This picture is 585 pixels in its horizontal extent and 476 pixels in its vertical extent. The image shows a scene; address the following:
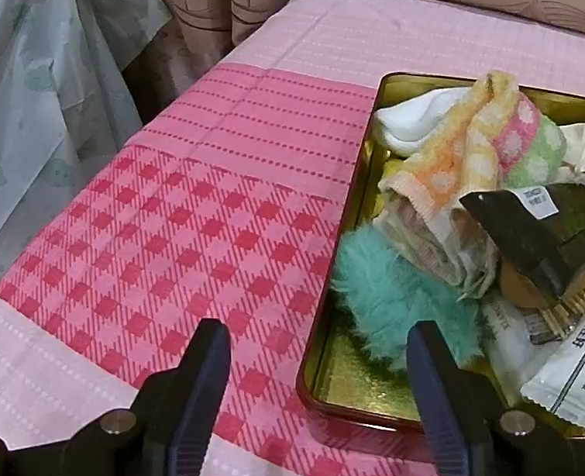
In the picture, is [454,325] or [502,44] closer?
[454,325]

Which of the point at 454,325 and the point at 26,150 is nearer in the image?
the point at 454,325

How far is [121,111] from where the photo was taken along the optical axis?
2.638ft

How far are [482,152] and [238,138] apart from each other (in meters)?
0.203

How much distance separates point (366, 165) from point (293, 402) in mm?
131

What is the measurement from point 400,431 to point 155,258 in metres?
0.183

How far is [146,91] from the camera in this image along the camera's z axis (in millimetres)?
882

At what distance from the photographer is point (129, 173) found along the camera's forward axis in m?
0.340

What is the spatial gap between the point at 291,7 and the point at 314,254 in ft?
1.195

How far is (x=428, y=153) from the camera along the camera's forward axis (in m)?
0.225

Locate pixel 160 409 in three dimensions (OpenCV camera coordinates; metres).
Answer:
(-0.025, 0.033, 0.085)

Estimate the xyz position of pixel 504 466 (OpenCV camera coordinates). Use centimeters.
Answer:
(3.5, 4.0, 6.9)

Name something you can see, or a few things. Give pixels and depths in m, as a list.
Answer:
- teal fluffy ball [395, 295]: 0.203 m
- striped dotted towel [472, 148]: 0.204 m

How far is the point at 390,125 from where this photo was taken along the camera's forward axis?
0.878ft

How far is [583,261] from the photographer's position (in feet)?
0.512

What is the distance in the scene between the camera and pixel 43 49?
0.609 m

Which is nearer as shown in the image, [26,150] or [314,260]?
[314,260]

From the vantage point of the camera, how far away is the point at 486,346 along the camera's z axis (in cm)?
20.7
